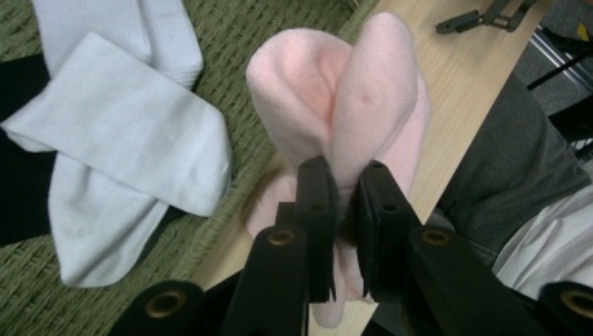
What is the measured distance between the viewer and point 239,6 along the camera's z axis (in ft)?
0.93

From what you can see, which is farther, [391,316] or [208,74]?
[391,316]

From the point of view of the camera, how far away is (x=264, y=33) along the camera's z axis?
28.8 cm

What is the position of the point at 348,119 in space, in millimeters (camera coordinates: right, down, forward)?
(14, -13, 88)

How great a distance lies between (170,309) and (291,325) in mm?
22

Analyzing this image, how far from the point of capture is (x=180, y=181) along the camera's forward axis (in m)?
0.25

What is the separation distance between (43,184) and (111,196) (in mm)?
46

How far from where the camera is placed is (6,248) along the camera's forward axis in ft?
0.78

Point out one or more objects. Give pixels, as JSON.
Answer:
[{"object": "pink sock", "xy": [344, 94]}]

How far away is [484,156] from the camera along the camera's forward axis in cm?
43.5

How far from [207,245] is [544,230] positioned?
1.354 feet

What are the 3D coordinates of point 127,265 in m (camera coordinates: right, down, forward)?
(-0.119, 0.069, 0.239)

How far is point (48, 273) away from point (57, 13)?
0.606ft

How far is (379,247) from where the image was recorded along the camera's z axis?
0.08m

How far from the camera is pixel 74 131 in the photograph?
8.90 inches

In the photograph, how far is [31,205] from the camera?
233mm

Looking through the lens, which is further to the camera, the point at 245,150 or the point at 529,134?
the point at 529,134

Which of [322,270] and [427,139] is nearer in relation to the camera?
[322,270]
